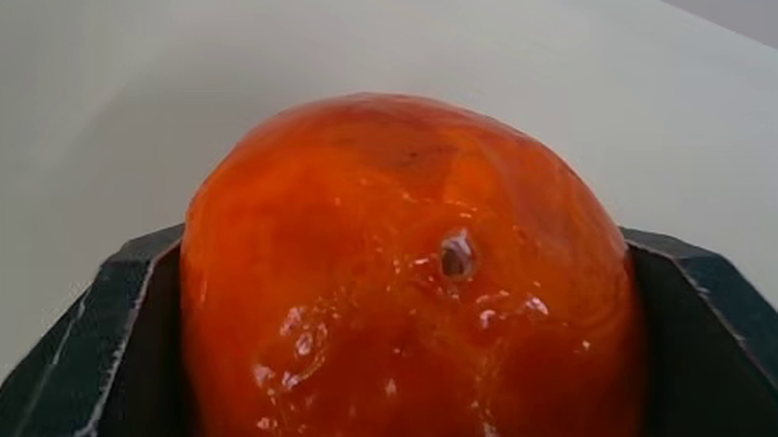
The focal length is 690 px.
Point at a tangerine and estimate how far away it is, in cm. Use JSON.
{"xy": [409, 318], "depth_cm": 6.4}
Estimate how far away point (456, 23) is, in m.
0.171
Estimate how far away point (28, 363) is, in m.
0.063
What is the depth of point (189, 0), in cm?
16.2
